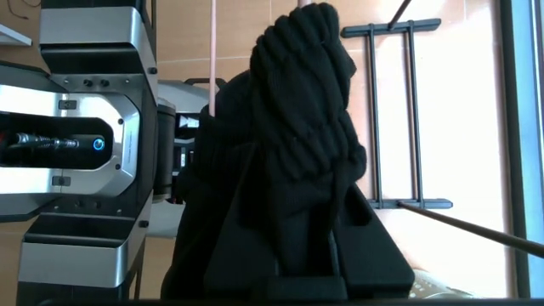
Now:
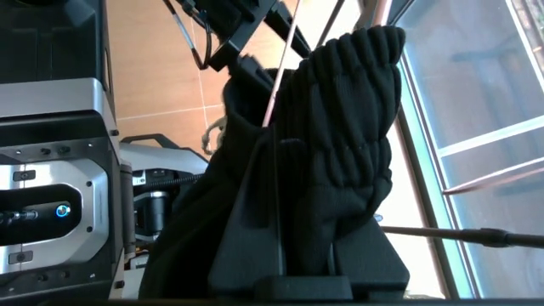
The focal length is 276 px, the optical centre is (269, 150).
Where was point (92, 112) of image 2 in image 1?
[128, 45]
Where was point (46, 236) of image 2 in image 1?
[83, 166]
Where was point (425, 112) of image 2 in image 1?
out of view
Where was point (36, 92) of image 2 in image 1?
[79, 19]
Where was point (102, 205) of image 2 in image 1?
[131, 144]
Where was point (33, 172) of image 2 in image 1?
[74, 102]
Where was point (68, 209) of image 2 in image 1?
[103, 143]
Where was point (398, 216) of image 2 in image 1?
[473, 207]
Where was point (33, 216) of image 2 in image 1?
[74, 145]
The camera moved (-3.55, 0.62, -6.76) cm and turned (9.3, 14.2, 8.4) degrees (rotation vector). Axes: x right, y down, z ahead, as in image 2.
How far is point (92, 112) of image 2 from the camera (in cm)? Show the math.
Same point in image 1: (128, 45)
Lens distortion: small
With the camera's turn undone = (128, 45) rotated by (-9.3, -14.2, -8.4) degrees = (23, 109)
Disparity in x = 23 - 92 = -69 px
Pixels from centre = 23 - 269 = -246 px
Depth = (focal length * move right - pixels from centre * move ahead) / disparity = (276 * (-3.55) - (-246) * (-6.76)) / (-69) = (-979.8 - 1662.96) / (-69) = -2642.76 / (-69) = 38.3 cm
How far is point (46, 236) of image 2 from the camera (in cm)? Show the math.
Same point in image 1: (83, 166)
Lens distortion: small
With the camera's turn undone = (83, 166) rotated by (-9.3, -14.2, -8.4) degrees = (-40, 263)
Disparity in x = -40 - 46 = -86 px
Pixels from centre = -40 - 269 = -309 px
Depth = (focal length * move right - pixels from centre * move ahead) / disparity = (276 * (-3.55) - (-309) * (-6.76)) / (-86) = (-979.8 - 2088.84) / (-86) = -3068.64 / (-86) = 35.7 cm
